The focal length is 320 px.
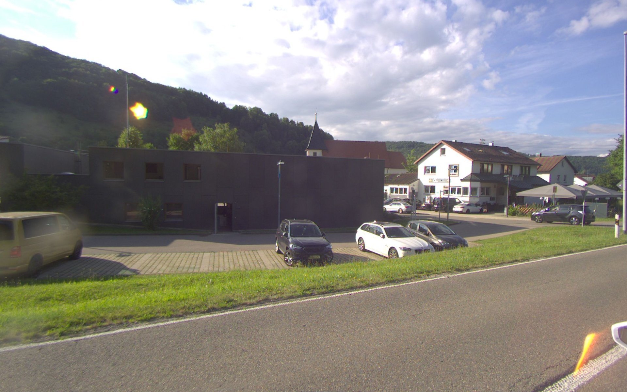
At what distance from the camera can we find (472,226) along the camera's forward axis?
24831mm

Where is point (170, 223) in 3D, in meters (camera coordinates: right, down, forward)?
(-10.51, 1.72, 23.23)

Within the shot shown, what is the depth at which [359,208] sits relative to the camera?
2755cm

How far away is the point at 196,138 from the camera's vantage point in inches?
2411

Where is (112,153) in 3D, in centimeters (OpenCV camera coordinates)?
(-1385, -297, 2193)

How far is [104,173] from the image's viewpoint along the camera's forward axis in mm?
23684

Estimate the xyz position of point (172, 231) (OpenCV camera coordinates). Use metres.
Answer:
(-9.15, 2.04, 20.53)

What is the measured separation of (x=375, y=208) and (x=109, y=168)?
71.4 ft

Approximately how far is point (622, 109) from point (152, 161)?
30.9m

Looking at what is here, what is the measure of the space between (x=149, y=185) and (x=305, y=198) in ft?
37.6

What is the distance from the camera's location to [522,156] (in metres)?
52.3

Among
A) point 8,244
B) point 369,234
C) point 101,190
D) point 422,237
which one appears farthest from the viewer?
point 101,190

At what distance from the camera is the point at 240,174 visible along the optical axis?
80.4 feet

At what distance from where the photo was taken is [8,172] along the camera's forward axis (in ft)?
61.4

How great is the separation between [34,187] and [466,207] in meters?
42.9

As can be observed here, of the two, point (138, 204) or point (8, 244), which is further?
point (138, 204)

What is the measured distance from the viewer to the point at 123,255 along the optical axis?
43.5 ft

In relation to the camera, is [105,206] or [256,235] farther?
[105,206]

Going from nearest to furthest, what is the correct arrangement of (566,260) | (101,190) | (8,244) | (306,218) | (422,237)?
(566,260), (8,244), (422,237), (101,190), (306,218)

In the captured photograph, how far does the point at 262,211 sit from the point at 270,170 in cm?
317

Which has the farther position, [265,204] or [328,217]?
[328,217]

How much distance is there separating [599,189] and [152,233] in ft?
164

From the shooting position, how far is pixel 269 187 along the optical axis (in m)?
25.2
